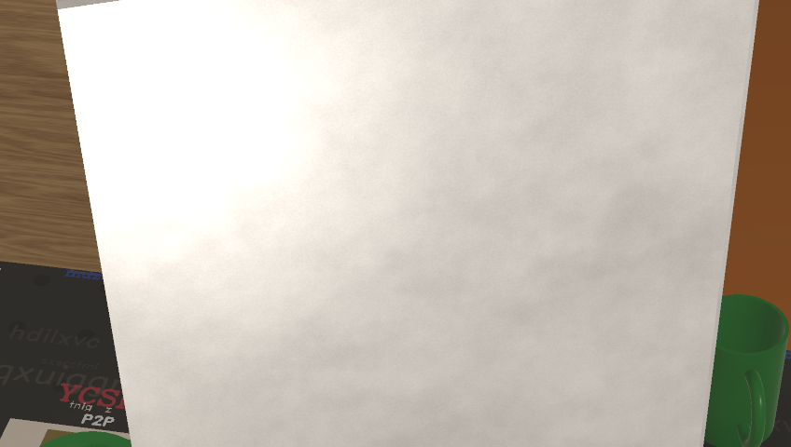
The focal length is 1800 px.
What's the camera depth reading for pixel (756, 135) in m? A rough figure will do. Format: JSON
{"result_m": 3.2}
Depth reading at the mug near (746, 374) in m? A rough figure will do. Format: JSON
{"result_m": 1.3}
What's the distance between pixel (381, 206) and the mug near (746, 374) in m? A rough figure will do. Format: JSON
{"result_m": 0.6}
